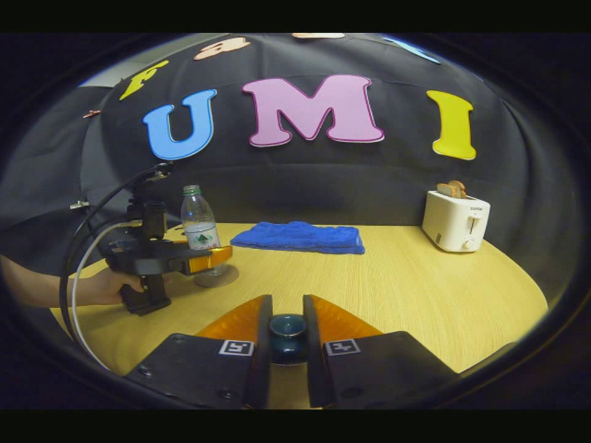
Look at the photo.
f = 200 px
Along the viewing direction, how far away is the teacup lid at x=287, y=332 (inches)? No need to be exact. 4in.
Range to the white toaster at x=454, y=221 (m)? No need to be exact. 0.38m.
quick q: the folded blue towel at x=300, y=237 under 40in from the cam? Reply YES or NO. YES.
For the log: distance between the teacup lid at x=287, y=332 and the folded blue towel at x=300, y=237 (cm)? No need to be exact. 45cm.
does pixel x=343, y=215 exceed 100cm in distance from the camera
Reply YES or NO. NO.
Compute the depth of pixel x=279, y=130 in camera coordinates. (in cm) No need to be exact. 53cm.
